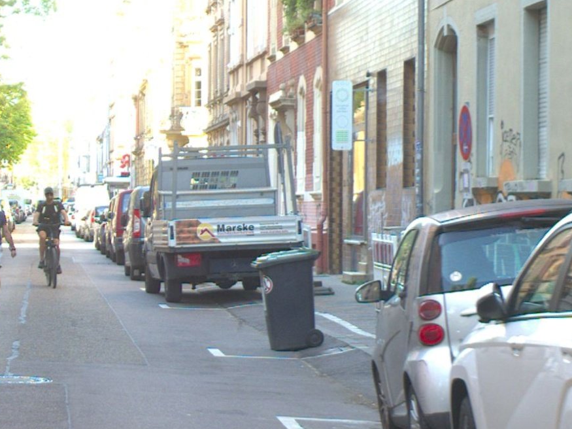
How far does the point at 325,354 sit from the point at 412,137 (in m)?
14.3

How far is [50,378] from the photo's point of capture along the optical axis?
18670 mm

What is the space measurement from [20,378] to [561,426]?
1022 centimetres

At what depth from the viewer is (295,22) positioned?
188 ft

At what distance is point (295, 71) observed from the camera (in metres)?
57.0

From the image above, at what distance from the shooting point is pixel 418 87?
36.9 meters

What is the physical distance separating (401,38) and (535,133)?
11.6 m

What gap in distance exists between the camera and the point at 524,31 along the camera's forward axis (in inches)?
1107

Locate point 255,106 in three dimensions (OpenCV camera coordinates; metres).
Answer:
(-0.87, -3.13, 65.45)

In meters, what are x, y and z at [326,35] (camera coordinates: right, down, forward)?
(0.90, -3.95, 49.83)

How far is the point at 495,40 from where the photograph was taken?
3014 cm

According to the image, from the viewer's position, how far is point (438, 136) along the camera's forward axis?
33.7m

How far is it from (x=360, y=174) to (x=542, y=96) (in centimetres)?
1816

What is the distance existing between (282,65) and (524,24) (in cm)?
3223

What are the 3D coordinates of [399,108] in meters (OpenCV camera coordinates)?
(1.96, -1.81, 38.79)

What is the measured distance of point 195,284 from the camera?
1386 inches

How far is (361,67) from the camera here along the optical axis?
43.9 metres
